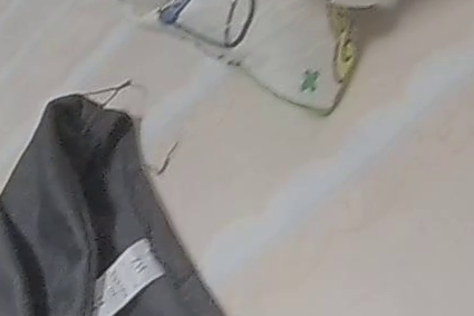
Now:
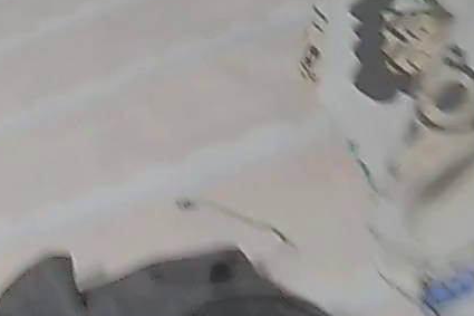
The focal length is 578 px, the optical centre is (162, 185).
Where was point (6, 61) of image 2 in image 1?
out of view
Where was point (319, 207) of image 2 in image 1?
[158, 53]
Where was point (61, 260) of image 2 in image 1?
out of view
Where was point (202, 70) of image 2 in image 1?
[71, 18]
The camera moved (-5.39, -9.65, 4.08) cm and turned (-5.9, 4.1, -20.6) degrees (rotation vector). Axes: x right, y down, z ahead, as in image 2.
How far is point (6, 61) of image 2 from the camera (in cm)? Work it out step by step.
Same point in image 1: out of view, so can't triangulate
Estimated depth ~ 36.9 cm
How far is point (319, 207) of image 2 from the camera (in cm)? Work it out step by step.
Same point in image 1: (158, 53)
Lens distortion: small
Without the rotation = (158, 53) rotated by (5.9, -4.1, 20.6) degrees = (176, -10)
Disparity in y = -10 - 207 = -217 px
Pixels from centre = -10 - 185 = -195 px
Depth = (focal length * move down - pixels from centre * move ahead) / disparity = (578 * (-9.65) - (-195) * 4.08) / (-217) = (-5577.7 - (-795.6)) / (-217) = -4782.1 / (-217) = 22.0 cm
